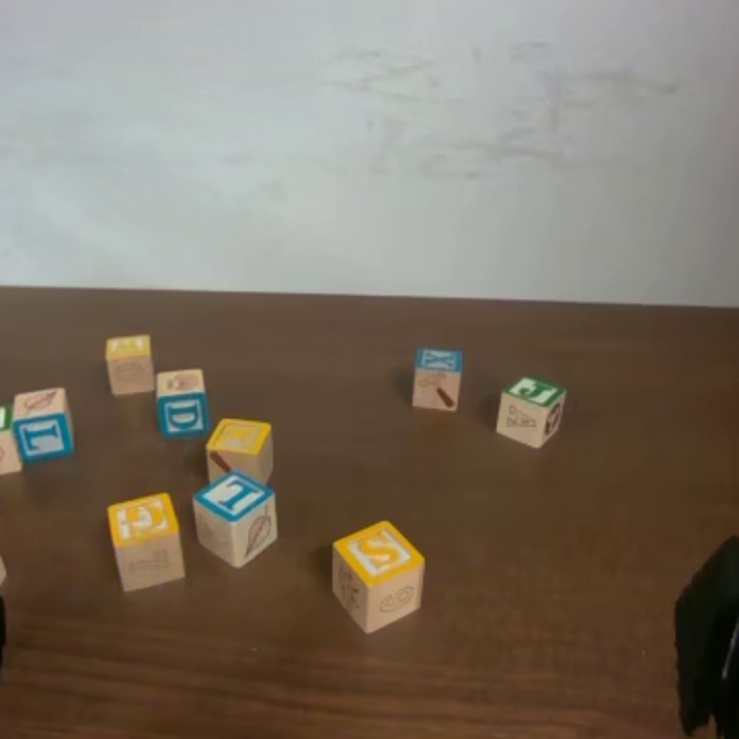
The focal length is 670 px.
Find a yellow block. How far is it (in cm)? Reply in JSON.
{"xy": [380, 555], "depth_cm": 30.1}
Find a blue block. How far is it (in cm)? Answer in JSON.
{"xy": [183, 409], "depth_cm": 43.2}
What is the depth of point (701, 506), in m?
0.376
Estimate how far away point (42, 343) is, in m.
0.556
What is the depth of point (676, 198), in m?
0.578
